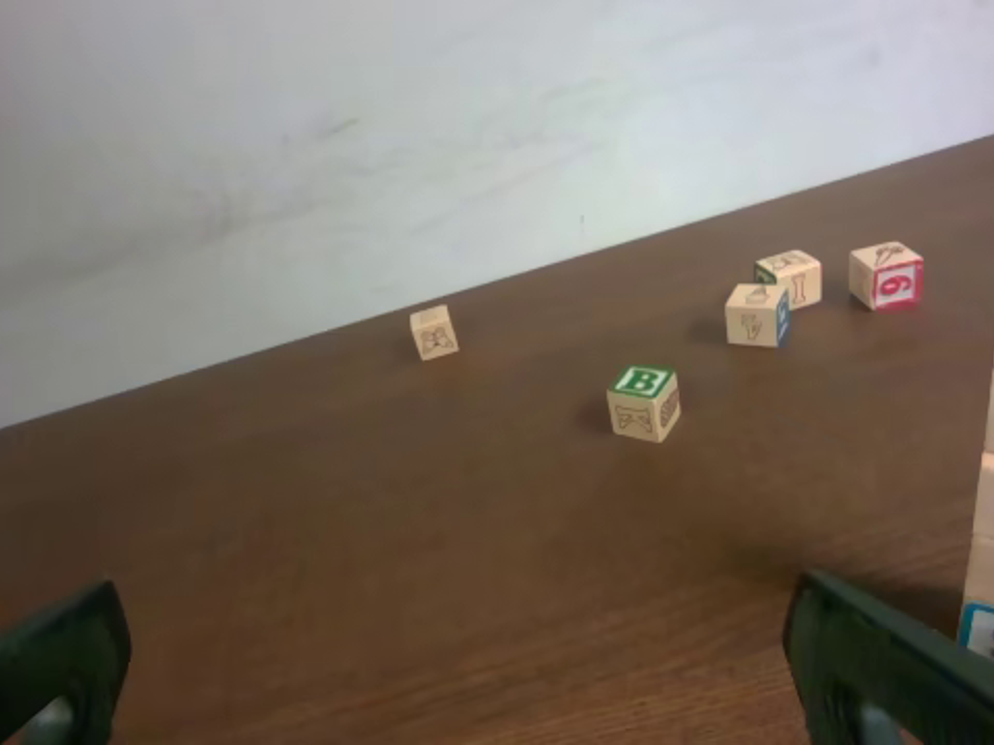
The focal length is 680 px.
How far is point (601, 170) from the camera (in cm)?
59.2
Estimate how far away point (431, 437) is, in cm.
44.4
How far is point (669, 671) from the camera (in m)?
0.26
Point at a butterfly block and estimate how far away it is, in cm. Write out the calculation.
Pixel: (647, 392)
Edges: (644, 367), (644, 439)
Span in the image = 439 - 367 = 72 px
Real span: about 4.1 cm
Distance = focal length * real span / span in the image = 680 * 4.1 / 72 = 38.7 cm
